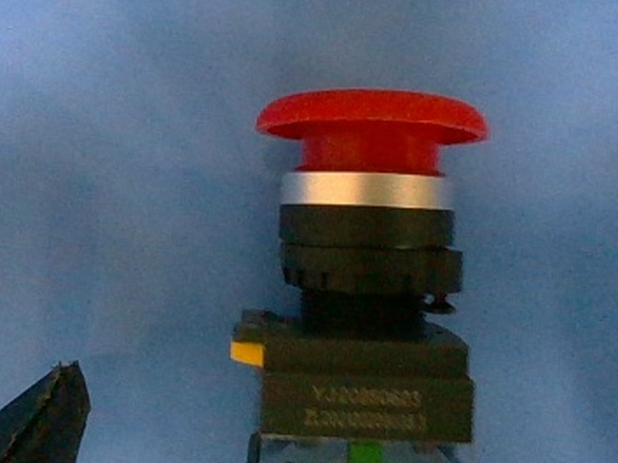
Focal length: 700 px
Input: Say the depth of point [308, 37]. Reply in plain English.
Output: Around 14.8 centimeters.
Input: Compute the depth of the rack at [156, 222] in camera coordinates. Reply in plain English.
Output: I can't answer that: there isn't a rack in the photo.
Input: distance from camera to the button at [369, 353]? Reply in plain English.
Output: The camera is 10.5 centimeters from the button at [369, 353].
